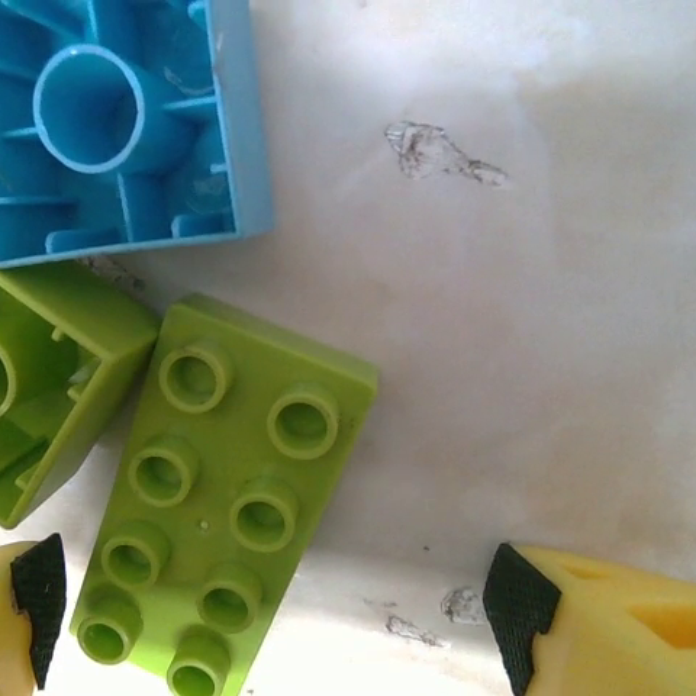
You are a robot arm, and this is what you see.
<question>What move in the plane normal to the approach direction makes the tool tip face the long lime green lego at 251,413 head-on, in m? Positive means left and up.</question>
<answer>+0.004, +0.030</answer>
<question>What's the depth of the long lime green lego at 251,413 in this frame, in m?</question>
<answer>0.080</answer>
